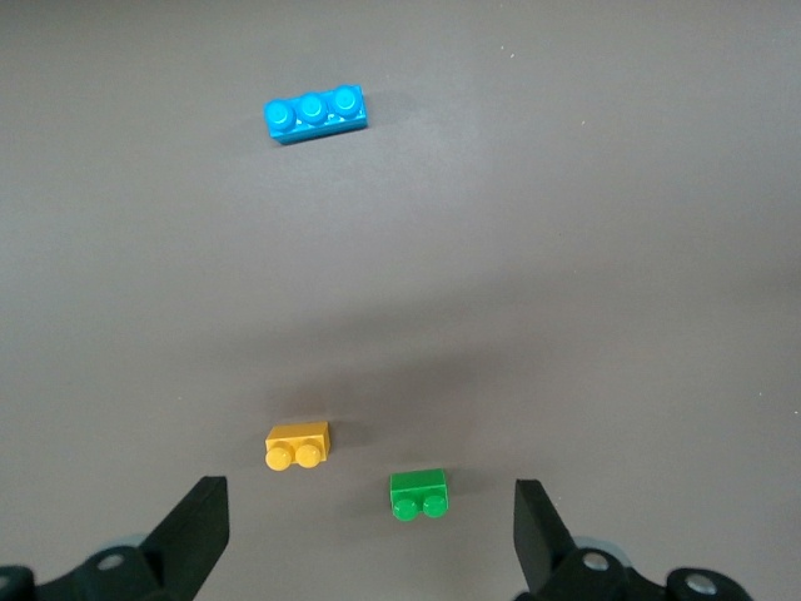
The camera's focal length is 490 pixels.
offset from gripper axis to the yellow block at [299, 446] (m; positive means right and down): -0.102, 0.119
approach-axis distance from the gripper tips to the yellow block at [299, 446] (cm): 34.4
